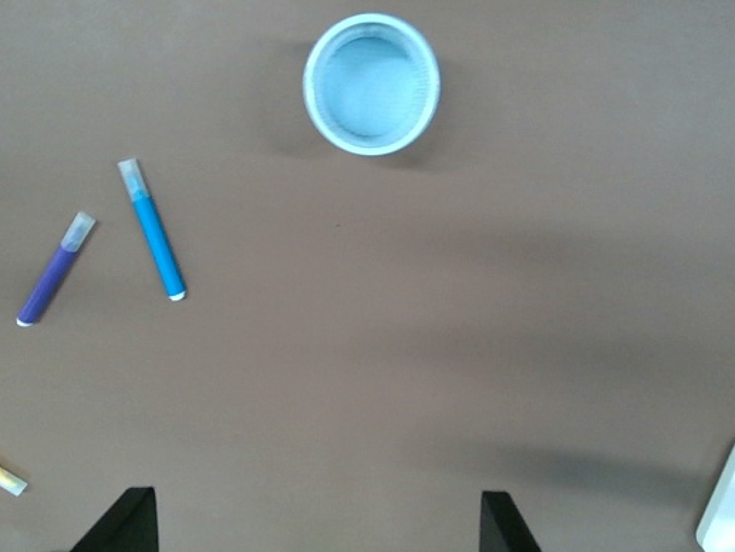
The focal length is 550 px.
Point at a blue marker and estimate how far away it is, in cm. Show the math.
Position in the image: (141, 201)
Edges: (126, 159), (179, 299)
Apparent size = √((179 − 126)² + (299 − 159)²) = 150 px
Physical size ≈ 13.2 cm
Depth = focal length × physical size / apparent size = 550 × 13.2 / 150 = 48.4 cm
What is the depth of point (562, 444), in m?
0.585
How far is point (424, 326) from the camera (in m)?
0.537
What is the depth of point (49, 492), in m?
0.609
